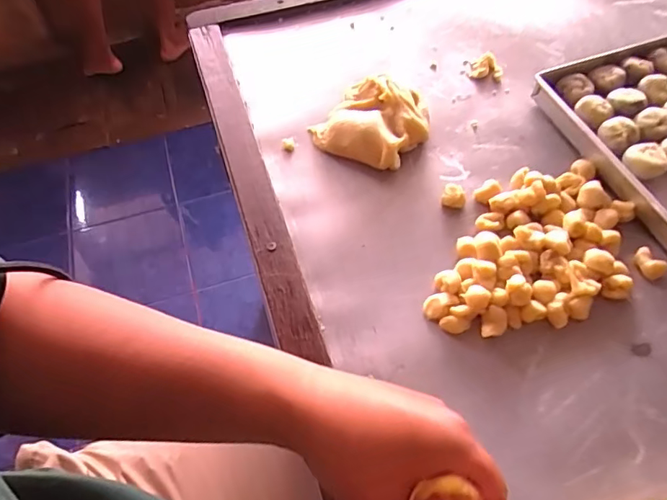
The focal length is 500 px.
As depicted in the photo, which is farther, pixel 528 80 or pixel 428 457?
pixel 528 80

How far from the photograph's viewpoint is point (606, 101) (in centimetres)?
53.8

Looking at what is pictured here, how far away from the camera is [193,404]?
0.959ft

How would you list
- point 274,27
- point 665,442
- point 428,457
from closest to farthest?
point 428,457, point 665,442, point 274,27

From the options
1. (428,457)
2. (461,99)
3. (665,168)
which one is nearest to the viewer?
(428,457)

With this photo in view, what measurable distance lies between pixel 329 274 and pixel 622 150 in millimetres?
327

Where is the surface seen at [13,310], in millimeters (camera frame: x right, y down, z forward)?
(-182, 35, 286)

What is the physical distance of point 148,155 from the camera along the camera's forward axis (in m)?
1.484

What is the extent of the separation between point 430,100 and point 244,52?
0.263 meters

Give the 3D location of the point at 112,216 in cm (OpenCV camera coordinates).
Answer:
(-62.5, -9.5, 142.6)

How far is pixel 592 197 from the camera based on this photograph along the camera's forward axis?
487 mm

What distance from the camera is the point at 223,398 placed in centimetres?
28.1

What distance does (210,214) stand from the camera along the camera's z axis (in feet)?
4.782

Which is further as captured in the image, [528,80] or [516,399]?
[528,80]

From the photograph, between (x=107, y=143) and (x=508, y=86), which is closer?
(x=508, y=86)

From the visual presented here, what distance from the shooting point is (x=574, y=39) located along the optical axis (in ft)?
2.076

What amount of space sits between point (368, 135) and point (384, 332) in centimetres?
20.4

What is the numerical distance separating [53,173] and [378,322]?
1406 mm

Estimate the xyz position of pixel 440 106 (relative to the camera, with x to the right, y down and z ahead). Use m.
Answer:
(0.123, -0.166, 0.582)

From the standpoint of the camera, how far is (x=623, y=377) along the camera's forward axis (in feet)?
1.329

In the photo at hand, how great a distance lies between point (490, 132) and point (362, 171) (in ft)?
0.511

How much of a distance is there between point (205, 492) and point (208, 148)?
3.947ft

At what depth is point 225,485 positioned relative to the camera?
43.6cm
